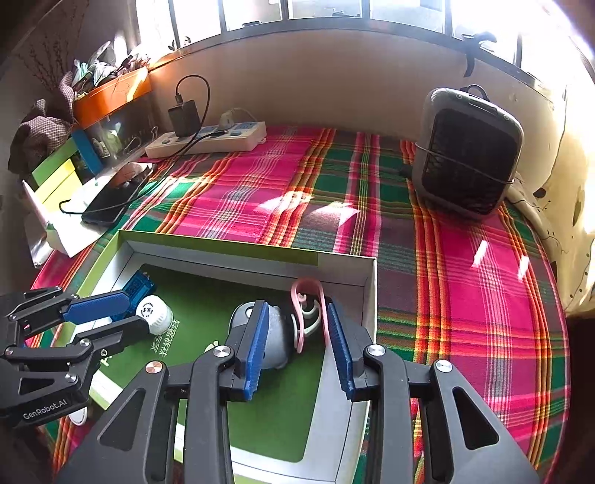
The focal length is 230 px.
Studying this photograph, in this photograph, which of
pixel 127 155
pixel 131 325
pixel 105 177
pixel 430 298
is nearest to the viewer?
pixel 131 325

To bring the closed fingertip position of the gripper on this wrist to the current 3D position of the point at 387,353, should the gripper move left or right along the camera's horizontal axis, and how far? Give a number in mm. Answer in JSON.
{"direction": "right", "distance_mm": 33}

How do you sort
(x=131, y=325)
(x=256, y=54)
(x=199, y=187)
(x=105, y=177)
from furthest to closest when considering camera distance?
(x=105, y=177)
(x=256, y=54)
(x=199, y=187)
(x=131, y=325)

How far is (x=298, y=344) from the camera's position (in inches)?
5.20

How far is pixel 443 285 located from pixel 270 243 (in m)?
0.16

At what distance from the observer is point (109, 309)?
5.00 inches

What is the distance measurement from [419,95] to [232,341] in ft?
1.39

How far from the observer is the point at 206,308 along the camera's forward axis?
16.5cm

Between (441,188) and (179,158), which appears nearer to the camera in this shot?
(441,188)

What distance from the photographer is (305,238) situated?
0.677ft

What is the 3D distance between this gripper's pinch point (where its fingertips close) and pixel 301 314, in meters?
0.01

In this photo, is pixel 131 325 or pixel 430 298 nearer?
pixel 131 325

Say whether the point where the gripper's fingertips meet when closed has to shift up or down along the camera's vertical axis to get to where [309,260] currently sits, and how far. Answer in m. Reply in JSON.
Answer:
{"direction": "up", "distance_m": 0.029}

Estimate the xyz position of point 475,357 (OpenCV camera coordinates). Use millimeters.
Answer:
(137, 82, 119)

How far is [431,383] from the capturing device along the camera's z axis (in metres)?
0.06

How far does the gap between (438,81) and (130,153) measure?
2.278 ft

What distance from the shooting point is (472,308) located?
145 mm

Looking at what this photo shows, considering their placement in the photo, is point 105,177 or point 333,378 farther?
point 105,177

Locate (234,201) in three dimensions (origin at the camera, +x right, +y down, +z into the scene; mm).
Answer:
(-69, -53, 244)

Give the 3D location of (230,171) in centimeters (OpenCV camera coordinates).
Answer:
(-9.1, -10.9, 29.6)

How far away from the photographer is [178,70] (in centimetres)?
36.3

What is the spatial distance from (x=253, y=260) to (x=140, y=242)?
0.415 ft

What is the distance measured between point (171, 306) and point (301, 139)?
31.4 cm

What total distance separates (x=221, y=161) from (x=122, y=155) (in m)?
0.36

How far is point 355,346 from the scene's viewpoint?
0.262ft

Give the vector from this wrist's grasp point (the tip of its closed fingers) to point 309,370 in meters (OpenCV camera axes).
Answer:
(0.007, 0.041, 0.002)

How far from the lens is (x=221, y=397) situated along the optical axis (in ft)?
0.20
